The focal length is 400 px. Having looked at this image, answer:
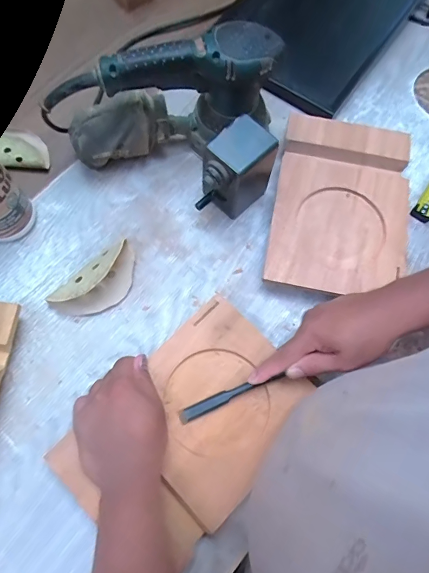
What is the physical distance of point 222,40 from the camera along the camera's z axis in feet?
1.408

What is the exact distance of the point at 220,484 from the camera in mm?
403

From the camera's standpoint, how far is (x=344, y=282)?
47.6 centimetres

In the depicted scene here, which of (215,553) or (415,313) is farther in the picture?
(215,553)

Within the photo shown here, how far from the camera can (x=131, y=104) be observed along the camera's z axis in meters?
0.491

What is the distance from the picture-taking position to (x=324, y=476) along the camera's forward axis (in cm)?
24.7

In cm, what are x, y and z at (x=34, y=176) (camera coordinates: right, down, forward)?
(-24.9, -15.3, 55.1)

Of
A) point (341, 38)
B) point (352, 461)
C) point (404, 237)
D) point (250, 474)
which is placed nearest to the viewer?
point (352, 461)

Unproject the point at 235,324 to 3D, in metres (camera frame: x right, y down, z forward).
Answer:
(0.024, 0.043, 0.453)

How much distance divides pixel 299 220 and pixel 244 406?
0.774 feet

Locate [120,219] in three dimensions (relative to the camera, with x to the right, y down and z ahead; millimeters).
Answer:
(-125, -89, 526)

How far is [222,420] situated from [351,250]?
0.844 feet

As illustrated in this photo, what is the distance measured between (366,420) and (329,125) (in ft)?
1.384

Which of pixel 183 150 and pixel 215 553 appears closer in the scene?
pixel 215 553

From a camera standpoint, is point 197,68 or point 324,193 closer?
point 197,68

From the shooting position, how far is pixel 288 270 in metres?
0.478

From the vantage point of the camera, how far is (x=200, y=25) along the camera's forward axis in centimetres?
65.0

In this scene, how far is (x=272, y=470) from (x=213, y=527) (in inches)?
4.98

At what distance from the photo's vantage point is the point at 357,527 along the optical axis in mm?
200

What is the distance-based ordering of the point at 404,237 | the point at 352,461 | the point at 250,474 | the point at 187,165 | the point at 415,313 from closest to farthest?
the point at 352,461 → the point at 415,313 → the point at 250,474 → the point at 404,237 → the point at 187,165

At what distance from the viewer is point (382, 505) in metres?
0.197

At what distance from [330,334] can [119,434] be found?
0.723ft

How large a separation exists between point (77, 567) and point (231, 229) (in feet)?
1.370
